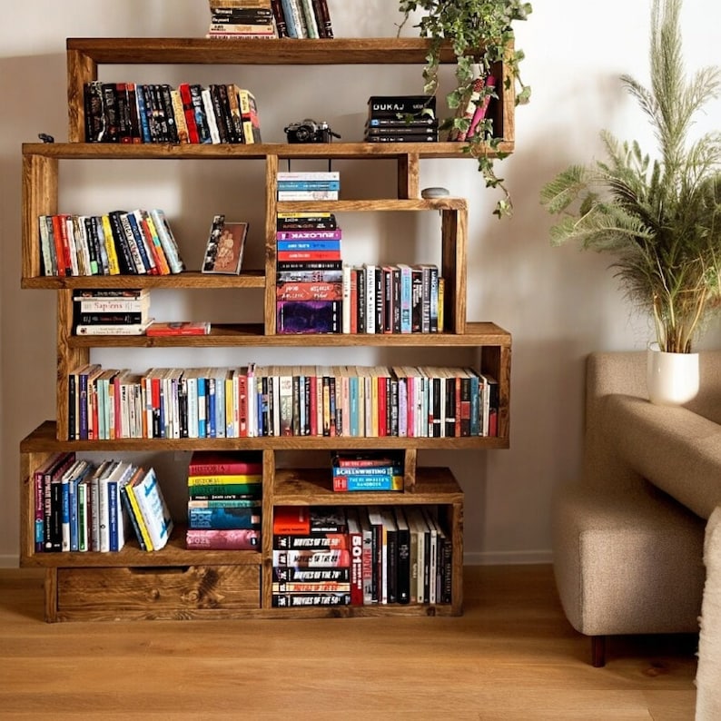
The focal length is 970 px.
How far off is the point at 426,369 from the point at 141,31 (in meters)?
1.41

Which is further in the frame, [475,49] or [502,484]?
[502,484]

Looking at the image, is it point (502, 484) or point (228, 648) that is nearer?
point (228, 648)

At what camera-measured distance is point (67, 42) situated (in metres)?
2.81

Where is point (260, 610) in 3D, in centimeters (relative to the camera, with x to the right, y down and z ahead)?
(-30, 76, 294)

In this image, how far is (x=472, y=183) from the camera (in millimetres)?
3209

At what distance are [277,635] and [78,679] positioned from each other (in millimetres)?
573

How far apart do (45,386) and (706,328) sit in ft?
7.05

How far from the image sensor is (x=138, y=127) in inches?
112

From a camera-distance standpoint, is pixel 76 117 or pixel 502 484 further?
pixel 502 484

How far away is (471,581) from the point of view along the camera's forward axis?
323cm

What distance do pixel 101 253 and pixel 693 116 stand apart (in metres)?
1.97

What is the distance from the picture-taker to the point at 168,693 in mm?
2455

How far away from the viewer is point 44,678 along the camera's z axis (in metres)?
2.53

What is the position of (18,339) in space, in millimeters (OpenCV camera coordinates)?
(-1129, -70, 3209)

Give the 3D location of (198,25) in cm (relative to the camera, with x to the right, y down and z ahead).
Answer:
(-52, -107, 311)

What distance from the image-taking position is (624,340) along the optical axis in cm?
331

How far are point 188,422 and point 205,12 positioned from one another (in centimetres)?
131

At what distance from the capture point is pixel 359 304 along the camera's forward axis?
9.53 feet

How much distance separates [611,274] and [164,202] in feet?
4.95

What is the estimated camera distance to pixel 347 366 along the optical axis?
3.21m
